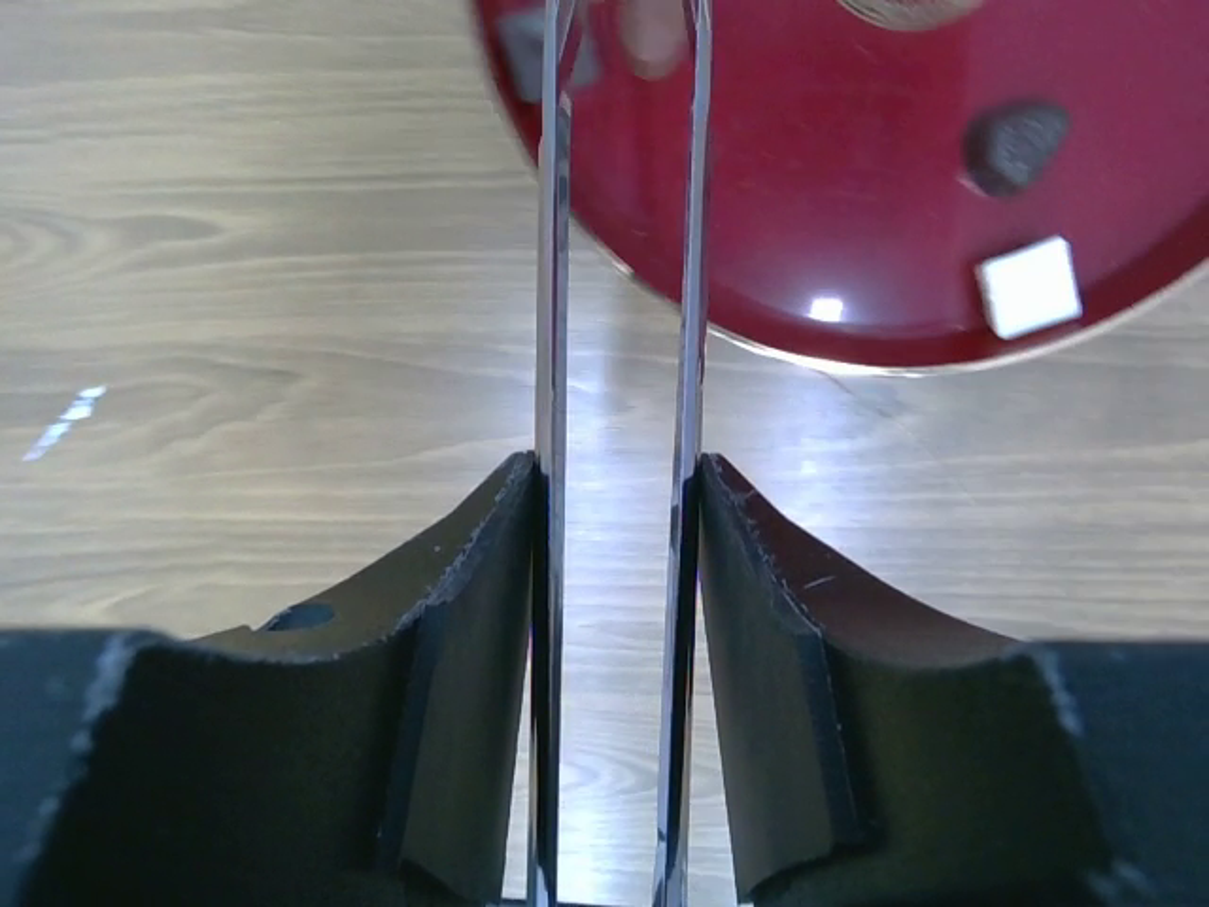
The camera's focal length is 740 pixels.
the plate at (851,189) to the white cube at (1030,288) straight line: 3 inches.
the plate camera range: 10 inches.
